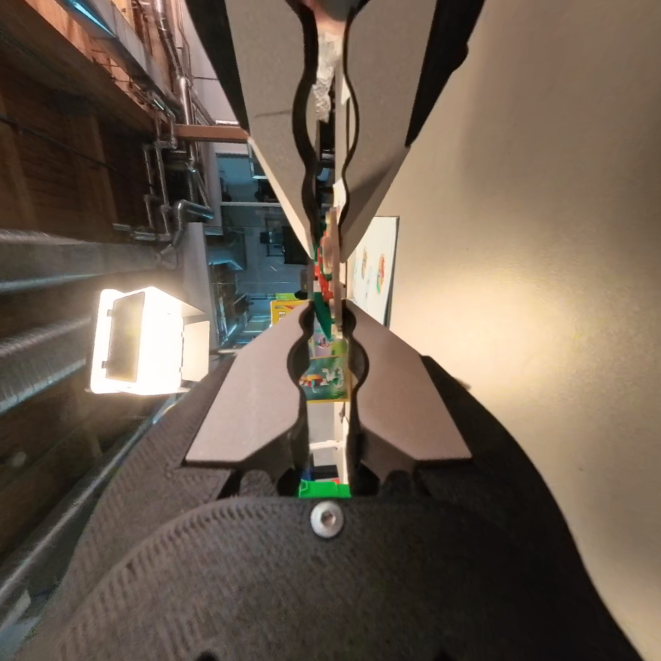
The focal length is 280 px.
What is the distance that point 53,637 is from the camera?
40mm

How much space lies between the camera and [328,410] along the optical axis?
4636 mm

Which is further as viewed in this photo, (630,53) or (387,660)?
(630,53)

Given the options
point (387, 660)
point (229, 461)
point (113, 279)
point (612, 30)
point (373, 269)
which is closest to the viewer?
point (387, 660)

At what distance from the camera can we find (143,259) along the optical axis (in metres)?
3.68

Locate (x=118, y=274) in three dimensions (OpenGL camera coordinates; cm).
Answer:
(-258.3, 68.6, -338.0)

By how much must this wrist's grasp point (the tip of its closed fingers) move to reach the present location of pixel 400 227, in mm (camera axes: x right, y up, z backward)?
(65, 81, -105)

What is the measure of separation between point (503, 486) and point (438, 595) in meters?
0.03

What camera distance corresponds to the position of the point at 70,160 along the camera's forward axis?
3.16 meters

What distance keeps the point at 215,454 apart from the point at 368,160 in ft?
0.38

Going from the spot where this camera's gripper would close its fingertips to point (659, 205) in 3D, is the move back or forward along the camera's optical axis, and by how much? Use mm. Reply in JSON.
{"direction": "back", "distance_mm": 77}

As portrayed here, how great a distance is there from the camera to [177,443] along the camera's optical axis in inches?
2.63

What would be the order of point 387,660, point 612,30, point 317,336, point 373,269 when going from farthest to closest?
point 317,336
point 373,269
point 612,30
point 387,660

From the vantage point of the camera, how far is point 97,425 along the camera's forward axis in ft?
10.33

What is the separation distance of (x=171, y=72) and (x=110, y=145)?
2.39m

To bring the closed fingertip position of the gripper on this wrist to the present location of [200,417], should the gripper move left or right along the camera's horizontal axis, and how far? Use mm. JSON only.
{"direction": "left", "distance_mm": 35}

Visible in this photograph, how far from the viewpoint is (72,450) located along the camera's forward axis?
110.75 inches

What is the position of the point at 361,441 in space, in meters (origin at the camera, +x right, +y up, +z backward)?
(0.008, -0.029, -0.072)

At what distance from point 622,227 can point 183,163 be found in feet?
19.37

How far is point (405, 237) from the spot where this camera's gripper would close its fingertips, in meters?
0.13

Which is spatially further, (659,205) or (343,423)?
(343,423)

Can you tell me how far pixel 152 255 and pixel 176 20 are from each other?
4.50 metres

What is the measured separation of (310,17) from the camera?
0.303 ft

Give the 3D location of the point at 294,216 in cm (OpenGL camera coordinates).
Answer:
(-1.7, 5.5, -13.4)

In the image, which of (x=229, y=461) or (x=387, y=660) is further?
(x=229, y=461)

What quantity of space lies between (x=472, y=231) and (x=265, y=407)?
145 mm

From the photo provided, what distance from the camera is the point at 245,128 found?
0.361 ft
